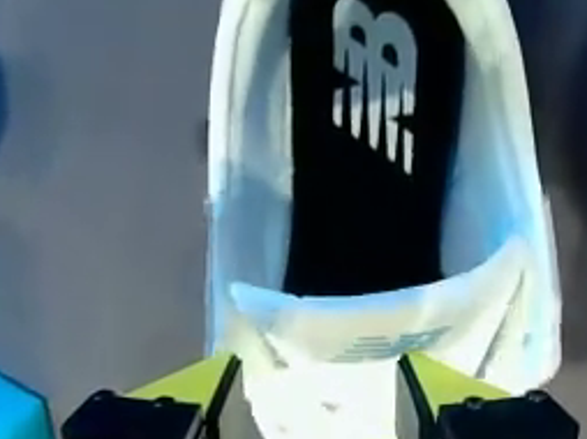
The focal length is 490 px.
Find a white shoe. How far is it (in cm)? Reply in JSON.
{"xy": [380, 227], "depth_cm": 17.4}
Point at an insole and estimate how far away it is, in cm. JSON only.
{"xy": [375, 31], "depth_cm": 15.4}
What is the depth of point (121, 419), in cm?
7.9
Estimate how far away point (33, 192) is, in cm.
24.9
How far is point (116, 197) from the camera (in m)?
0.240
